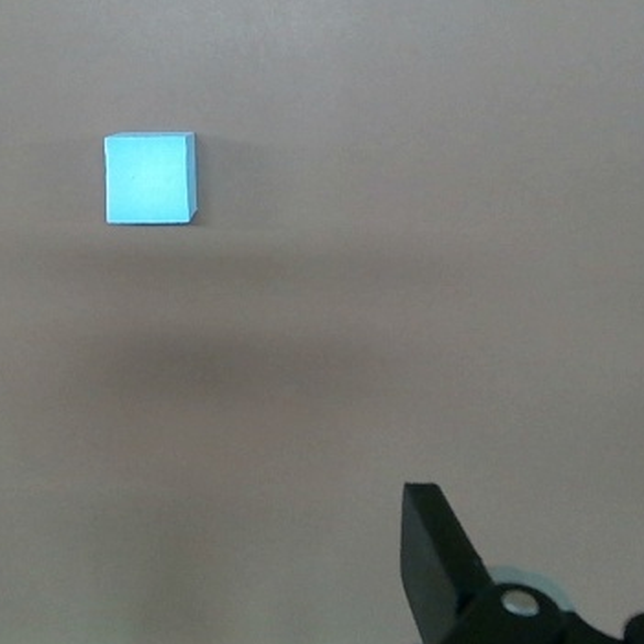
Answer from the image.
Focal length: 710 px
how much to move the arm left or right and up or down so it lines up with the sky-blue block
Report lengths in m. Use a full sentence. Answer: Pointing the fingers straight at the sky-blue block calls for a shift of 0.055 m left and 0.067 m up.
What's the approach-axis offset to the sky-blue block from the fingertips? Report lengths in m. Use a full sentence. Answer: The sky-blue block lies ahead of the gripper tips, along the gripper axis, by 0.348 m.
